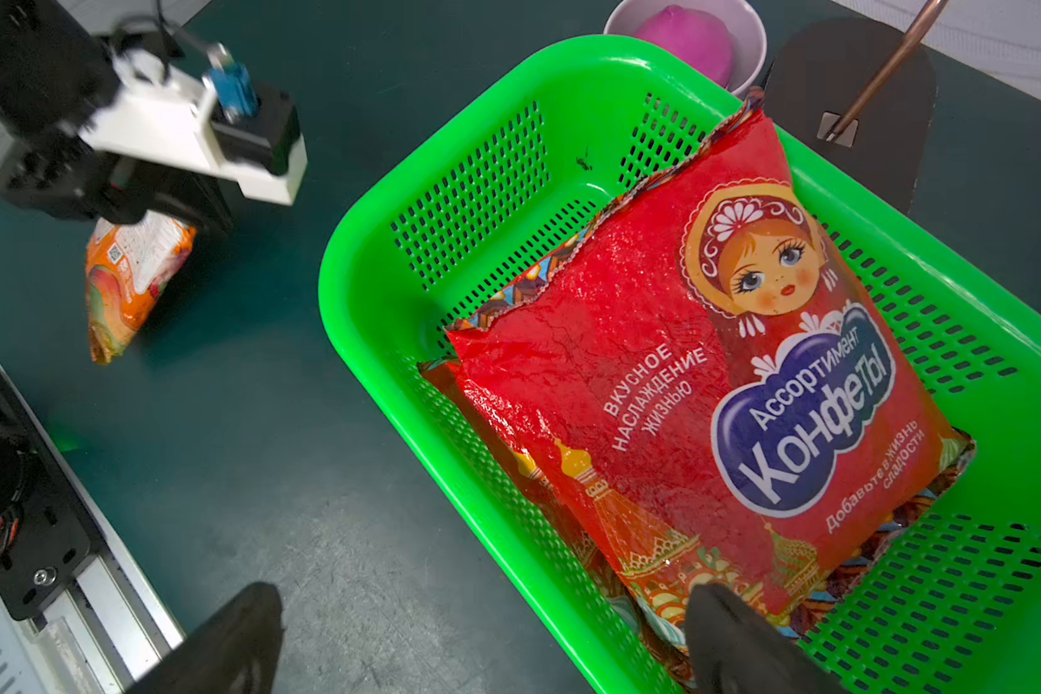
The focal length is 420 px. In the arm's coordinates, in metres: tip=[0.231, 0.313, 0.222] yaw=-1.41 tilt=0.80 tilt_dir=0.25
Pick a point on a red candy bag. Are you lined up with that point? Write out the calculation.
Red candy bag: pixel (708, 366)
Going straight down, the gripper lands at: (496, 569)
Gap right in the picture: about 0.109 m
Gap up in the picture: about 0.091 m
Picture right, in the arm's axes = (cos(yaw), sin(yaw)) = (cos(-1.41), sin(-1.41)) = (0.160, -0.987)
Picture up, in the arm's axes = (-sin(yaw), cos(yaw)) = (0.987, 0.160)
Move = gap right * picture right + gap up * picture up = 0.109 * (0.160, -0.987) + 0.091 * (0.987, 0.160) = (0.107, -0.093) m
Goal = tip + move = (0.231, 0.313) + (0.107, -0.093) = (0.338, 0.220) m
Distance to move = sqrt(0.107^2 + (-0.093)^2) = 0.142 m
Lined up (within 0.02 m)? 0.142 >= 0.02, so no
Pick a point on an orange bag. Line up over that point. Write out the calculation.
Orange bag: pixel (134, 288)
Going straight down, the gripper lands at: (496, 569)
Gap right in the picture: about -0.277 m
Gap up in the picture: about 0.176 m
Picture right, in the arm's axes = (cos(yaw), sin(yaw)) = (cos(-1.41), sin(-1.41)) = (0.160, -0.987)
Picture up, in the arm's axes = (-sin(yaw), cos(yaw)) = (0.987, 0.160)
Move = gap right * picture right + gap up * picture up = -0.277 * (0.160, -0.987) + 0.176 * (0.987, 0.160) = (0.129, 0.302) m
Goal = tip + move = (0.231, 0.313) + (0.129, 0.302) = (0.360, 0.615) m
Distance to move = sqrt(0.129^2 + 0.302^2) = 0.328 m
Lined up before moving (within 0.02 m)? 0.328 >= 0.02, so no
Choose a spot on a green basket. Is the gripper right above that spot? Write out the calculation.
Green basket: pixel (478, 197)
Going straight down, the gripper lands at: (496, 569)
Gap right in the picture: about -0.013 m
Gap up in the picture: about 0.226 m
Picture right, in the arm's axes = (cos(yaw), sin(yaw)) = (cos(-1.41), sin(-1.41)) = (0.160, -0.987)
Picture up, in the arm's axes = (-sin(yaw), cos(yaw)) = (0.987, 0.160)
Move = gap right * picture right + gap up * picture up = -0.013 * (0.160, -0.987) + 0.226 * (0.987, 0.160) = (0.221, 0.049) m
Goal = tip + move = (0.231, 0.313) + (0.221, 0.049) = (0.452, 0.362) m
Distance to move = sqrt(0.221^2 + 0.049^2) = 0.226 m
Lined up (within 0.02 m)? 0.226 >= 0.02, so no
